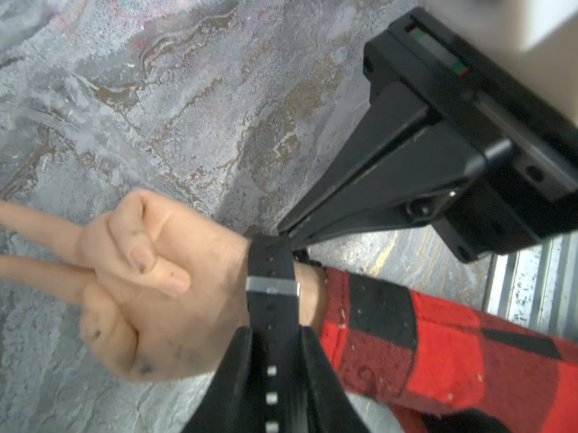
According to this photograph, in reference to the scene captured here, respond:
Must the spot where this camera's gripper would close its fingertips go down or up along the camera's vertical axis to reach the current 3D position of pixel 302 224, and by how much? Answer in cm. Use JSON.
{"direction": "up", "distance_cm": 4.3}

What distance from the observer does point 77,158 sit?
0.543 feet

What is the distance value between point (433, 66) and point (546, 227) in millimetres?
71

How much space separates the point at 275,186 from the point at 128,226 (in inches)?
4.17

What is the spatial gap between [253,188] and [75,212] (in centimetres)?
12.7

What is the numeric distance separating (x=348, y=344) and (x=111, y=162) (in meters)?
0.191

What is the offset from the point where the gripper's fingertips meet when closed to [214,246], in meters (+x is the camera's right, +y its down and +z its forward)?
(-0.032, -0.032, 0.023)

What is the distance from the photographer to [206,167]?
18.1 centimetres

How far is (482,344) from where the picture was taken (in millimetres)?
133

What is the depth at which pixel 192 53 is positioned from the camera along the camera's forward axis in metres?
0.183

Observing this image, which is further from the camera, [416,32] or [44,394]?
[44,394]

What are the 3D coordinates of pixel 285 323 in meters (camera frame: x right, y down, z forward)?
(-0.001, 0.037, 0.091)

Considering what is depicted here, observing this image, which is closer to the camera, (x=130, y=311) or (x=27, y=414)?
(x=130, y=311)

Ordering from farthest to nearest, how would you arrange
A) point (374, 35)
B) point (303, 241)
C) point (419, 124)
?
point (374, 35), point (303, 241), point (419, 124)

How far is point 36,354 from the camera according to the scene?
6.13 inches

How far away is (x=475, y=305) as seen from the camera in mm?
212

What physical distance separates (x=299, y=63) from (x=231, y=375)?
20.8cm

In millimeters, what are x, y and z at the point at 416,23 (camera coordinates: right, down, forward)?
(60, -85, 113)

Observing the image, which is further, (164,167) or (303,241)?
(164,167)

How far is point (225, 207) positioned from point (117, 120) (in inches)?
3.95

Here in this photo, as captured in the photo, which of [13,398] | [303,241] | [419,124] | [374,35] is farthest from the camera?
[374,35]

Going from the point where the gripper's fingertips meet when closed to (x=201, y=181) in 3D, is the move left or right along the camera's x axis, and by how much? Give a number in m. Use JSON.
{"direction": "left", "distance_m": 0.062}

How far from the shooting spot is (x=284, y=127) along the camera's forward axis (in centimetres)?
19.3

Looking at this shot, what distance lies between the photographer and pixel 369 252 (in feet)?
0.651

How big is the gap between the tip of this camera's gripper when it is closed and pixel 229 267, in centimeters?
4.0

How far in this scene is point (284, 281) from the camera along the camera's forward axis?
0.333 ft

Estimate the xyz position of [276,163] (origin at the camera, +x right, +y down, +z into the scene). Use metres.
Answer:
(-0.010, -0.040, 0.190)
